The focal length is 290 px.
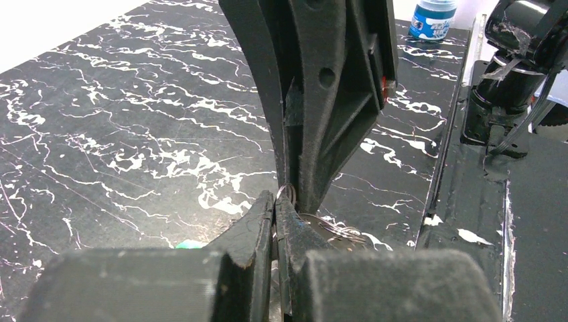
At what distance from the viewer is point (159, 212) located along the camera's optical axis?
0.984ft

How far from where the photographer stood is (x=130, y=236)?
0.283 m

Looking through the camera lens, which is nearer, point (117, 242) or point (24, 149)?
point (117, 242)

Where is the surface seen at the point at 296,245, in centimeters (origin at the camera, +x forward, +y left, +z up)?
(7.9, -0.5, -2.2)

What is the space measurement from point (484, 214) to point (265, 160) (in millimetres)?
235

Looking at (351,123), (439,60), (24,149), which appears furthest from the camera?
(439,60)

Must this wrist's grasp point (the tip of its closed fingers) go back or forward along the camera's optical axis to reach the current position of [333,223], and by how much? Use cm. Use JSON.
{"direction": "forward", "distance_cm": 13.5}

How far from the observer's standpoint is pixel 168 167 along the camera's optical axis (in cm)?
34.1

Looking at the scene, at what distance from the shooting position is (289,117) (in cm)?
15.0

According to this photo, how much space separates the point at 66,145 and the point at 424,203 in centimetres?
43.8

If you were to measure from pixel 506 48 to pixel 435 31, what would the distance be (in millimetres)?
206

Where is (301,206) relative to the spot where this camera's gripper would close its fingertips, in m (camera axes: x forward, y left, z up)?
(0.008, -0.014, -0.005)

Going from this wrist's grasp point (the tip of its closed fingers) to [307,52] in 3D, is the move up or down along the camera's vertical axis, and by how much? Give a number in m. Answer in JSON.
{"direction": "up", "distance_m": 0.065}

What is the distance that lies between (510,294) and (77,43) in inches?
30.02

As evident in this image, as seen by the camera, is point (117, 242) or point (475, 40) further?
point (475, 40)

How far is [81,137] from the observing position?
0.382 metres

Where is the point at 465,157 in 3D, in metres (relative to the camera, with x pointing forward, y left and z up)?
(0.337, -0.220, 0.008)

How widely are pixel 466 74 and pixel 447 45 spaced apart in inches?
3.70

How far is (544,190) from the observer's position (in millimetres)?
298

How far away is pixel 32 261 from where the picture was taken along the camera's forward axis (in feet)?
0.882

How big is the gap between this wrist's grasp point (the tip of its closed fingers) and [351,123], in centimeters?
6.6

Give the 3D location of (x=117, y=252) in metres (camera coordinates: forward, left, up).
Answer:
(0.033, 0.019, -0.010)

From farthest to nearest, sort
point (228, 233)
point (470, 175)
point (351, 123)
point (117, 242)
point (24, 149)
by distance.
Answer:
1. point (24, 149)
2. point (470, 175)
3. point (117, 242)
4. point (351, 123)
5. point (228, 233)

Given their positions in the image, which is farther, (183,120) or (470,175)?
(183,120)

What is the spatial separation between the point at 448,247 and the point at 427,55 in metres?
0.355

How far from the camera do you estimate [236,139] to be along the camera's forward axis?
368 millimetres

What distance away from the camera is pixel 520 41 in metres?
0.306
